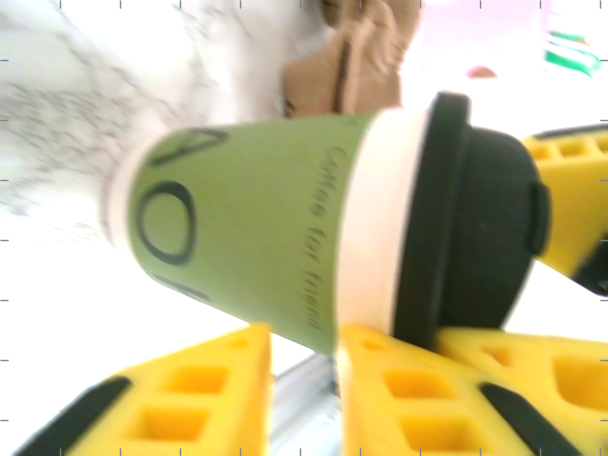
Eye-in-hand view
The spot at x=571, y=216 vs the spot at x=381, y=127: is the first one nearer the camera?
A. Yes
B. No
B
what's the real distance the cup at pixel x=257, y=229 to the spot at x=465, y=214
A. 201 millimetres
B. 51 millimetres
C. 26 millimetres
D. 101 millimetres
B
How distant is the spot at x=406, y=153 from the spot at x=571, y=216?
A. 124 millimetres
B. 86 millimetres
B
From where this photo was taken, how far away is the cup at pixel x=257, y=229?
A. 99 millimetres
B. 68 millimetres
A
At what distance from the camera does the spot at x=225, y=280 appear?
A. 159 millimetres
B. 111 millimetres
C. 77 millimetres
B
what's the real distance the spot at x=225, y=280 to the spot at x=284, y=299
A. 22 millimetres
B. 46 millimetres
A
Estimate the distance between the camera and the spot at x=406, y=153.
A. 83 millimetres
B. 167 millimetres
A
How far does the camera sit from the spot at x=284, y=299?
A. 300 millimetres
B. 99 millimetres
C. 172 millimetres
B
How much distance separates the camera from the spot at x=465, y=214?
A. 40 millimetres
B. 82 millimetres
B
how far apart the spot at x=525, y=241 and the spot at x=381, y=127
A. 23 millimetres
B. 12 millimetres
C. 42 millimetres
C
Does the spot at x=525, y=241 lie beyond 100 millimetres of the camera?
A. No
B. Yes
A
